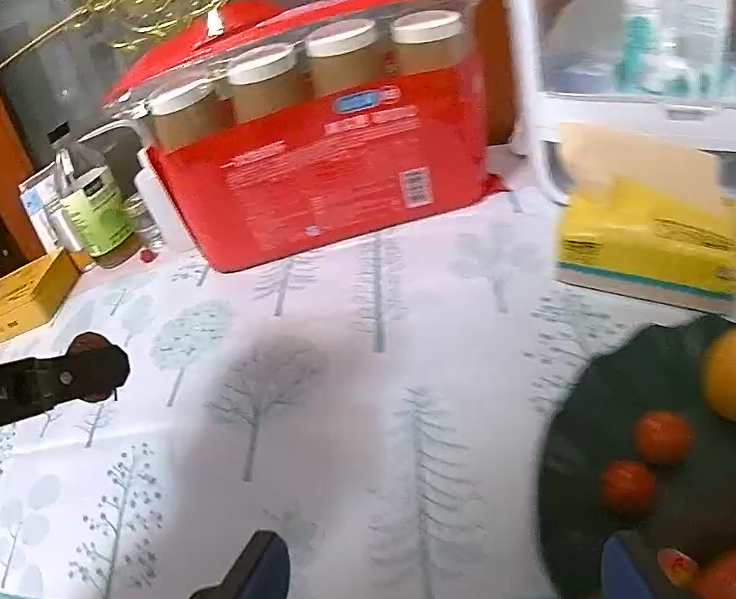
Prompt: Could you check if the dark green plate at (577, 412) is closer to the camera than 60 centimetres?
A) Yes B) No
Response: A)

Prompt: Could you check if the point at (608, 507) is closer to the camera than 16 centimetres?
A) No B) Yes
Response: A)

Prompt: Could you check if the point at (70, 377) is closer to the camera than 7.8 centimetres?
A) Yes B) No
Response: B)

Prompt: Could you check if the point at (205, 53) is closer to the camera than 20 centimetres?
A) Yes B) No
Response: B)

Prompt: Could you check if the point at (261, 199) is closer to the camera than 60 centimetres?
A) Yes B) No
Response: A)

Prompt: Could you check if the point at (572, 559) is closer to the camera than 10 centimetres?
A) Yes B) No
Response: B)

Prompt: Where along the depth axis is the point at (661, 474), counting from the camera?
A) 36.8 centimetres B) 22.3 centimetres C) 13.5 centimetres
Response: B)

